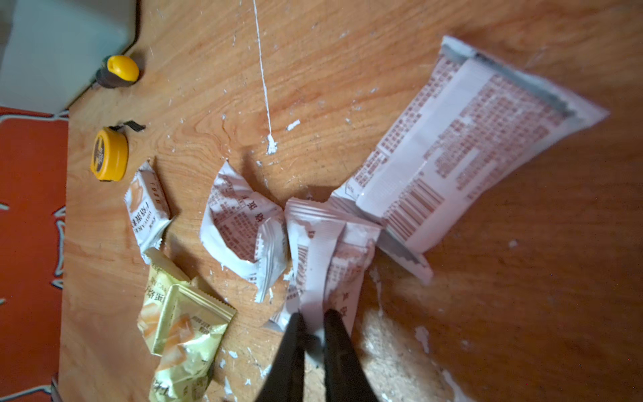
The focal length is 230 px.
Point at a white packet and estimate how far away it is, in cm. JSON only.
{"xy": [242, 235], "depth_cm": 11.7}
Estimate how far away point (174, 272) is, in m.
0.18
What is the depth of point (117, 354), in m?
0.27
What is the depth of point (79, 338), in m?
0.36
